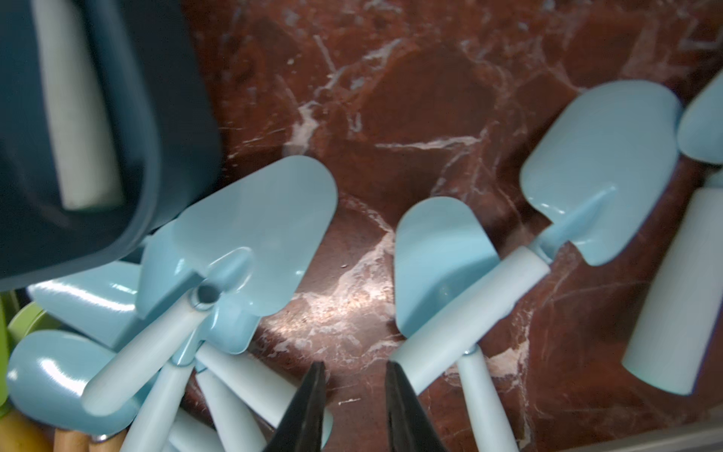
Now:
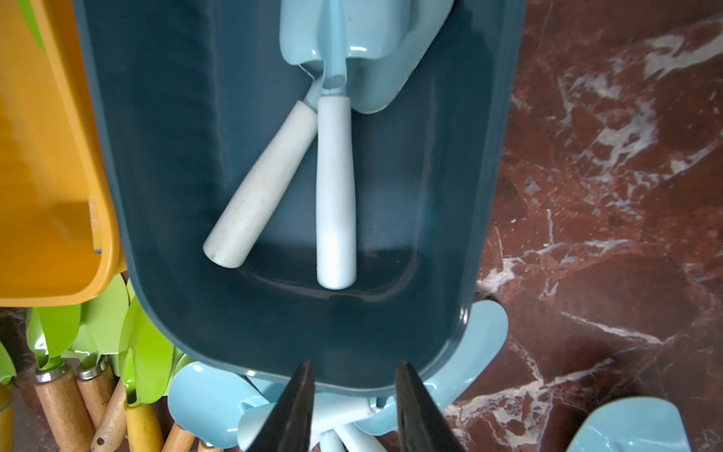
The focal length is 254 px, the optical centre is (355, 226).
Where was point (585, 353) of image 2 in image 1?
[416, 182]
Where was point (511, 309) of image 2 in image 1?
[330, 161]
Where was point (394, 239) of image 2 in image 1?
hidden
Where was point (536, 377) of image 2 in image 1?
[384, 230]
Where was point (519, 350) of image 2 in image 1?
[356, 205]
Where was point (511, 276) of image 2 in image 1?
[314, 124]
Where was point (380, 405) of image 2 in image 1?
[206, 298]
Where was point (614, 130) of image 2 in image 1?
out of view
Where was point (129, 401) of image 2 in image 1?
out of view
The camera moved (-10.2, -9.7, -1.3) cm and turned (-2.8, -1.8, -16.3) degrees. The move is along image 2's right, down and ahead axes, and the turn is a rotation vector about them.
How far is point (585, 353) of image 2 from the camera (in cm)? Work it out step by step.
In image 1: (416, 182)
Lens distortion: small, but non-square pixels can throw off triangulation
Depth ≈ 16.5 cm
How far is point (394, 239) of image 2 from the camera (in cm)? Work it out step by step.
In image 1: hidden, so can't triangulate
Depth ≈ 16.6 cm
